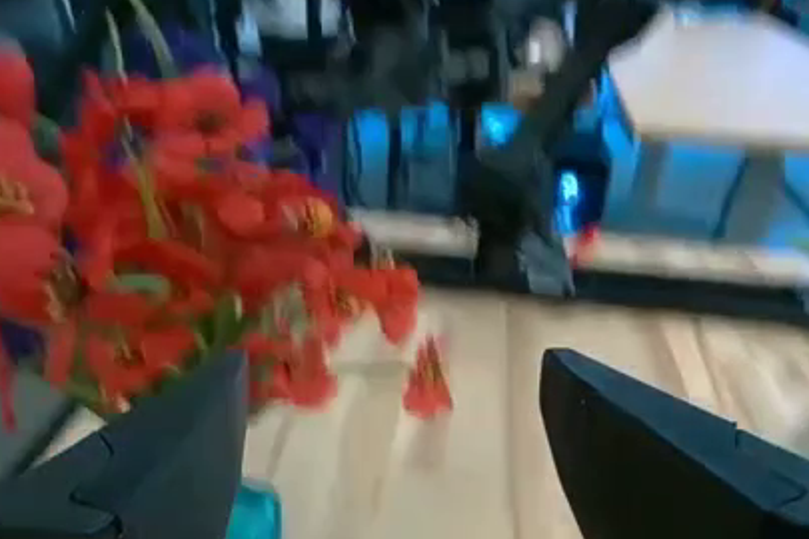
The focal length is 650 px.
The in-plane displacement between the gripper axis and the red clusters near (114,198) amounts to 8 centimetres to the left and 1 centimetre up.
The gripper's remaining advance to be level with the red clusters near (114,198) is 9 centimetres.
